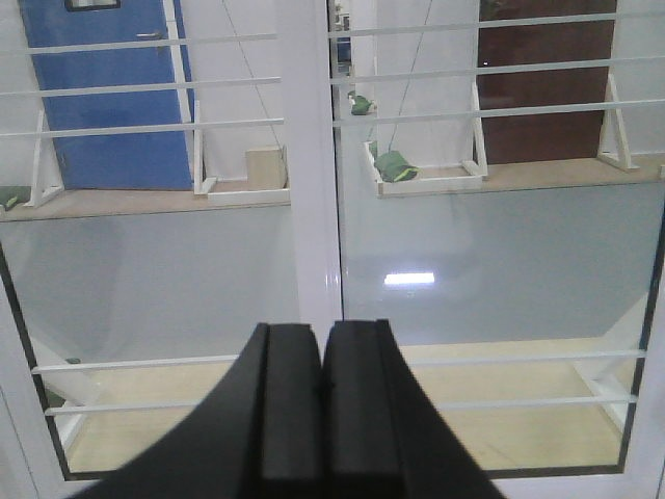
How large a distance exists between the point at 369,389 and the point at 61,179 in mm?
940

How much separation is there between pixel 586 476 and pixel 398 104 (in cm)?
87.7

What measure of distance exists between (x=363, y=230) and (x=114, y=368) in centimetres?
57.9

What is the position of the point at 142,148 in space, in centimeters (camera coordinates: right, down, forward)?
(-30.1, -13.2, 87.0)

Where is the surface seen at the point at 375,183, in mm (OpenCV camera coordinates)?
(91, -73, 870)

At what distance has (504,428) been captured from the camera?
1.058 metres

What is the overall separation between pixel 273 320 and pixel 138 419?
373 mm

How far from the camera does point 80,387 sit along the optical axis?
1063mm

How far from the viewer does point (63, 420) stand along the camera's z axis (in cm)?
110.7

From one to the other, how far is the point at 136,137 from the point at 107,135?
0.048m

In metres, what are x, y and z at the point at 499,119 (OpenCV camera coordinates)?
(0.285, -0.173, 0.831)

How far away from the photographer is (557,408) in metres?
1.032

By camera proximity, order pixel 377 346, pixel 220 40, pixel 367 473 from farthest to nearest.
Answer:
pixel 220 40
pixel 377 346
pixel 367 473

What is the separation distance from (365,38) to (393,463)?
0.779 metres

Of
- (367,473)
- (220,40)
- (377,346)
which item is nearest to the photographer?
(367,473)

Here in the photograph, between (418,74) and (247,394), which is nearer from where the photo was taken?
(247,394)

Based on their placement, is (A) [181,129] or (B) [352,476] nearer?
(B) [352,476]

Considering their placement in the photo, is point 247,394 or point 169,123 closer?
point 247,394

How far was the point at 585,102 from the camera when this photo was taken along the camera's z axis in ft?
2.688

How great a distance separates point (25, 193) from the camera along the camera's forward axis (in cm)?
91.3

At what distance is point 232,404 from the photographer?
0.271 ft

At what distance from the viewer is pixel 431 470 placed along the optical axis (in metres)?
0.068

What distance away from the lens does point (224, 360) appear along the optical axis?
1.032 metres
